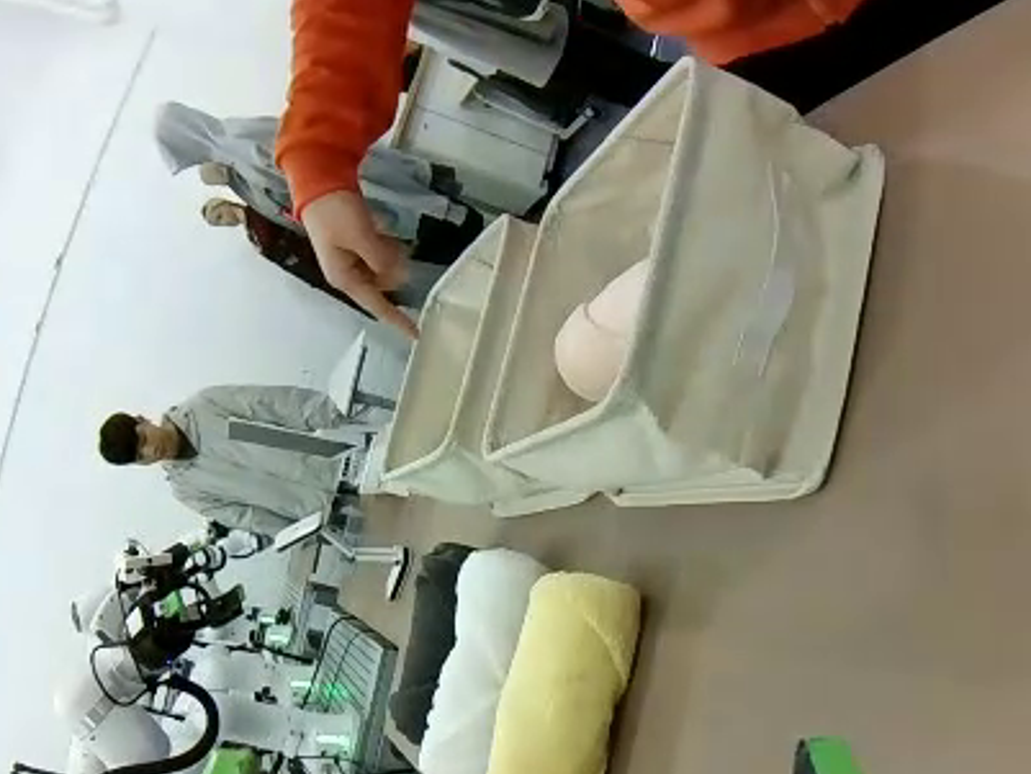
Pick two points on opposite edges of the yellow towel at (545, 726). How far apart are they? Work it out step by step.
Physical size ≈ 7.9 cm
Opposite edges: (496, 715), (609, 742)
Size in pixels = sqrt((609 - 496)^2 + (742 - 715)^2) = 116 px
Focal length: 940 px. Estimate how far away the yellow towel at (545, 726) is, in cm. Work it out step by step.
Distance = focal length * physical size / size in pixels = 940 * 7.9 / 116 = 64.0 cm
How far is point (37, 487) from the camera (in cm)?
424.8
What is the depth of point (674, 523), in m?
0.638
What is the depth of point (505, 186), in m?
4.210
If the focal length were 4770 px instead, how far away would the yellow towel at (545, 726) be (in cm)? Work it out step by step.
Distance = focal length * physical size / size in pixels = 4770 * 7.9 / 116 = 324.9 cm
